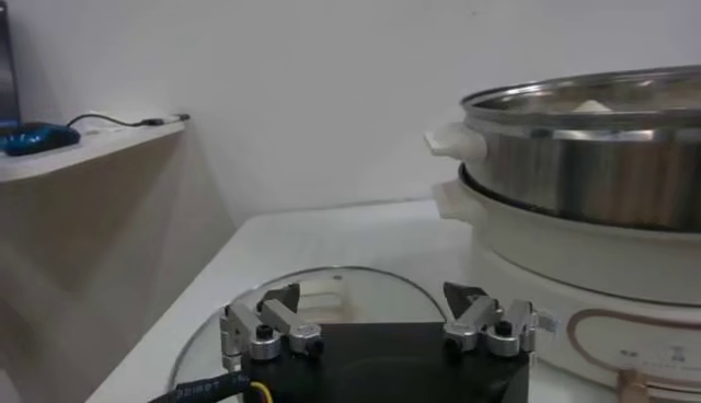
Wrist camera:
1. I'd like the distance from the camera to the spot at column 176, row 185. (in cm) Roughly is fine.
That's 74 cm.
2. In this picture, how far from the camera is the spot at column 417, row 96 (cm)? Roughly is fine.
Close to 65 cm.
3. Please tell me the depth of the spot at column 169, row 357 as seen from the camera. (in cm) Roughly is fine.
Depth: 39 cm.
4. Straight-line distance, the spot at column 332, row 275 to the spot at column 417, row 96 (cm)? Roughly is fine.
Roughly 36 cm.
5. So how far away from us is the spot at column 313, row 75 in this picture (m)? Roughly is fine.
0.65 m.
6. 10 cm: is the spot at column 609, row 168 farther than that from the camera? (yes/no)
yes
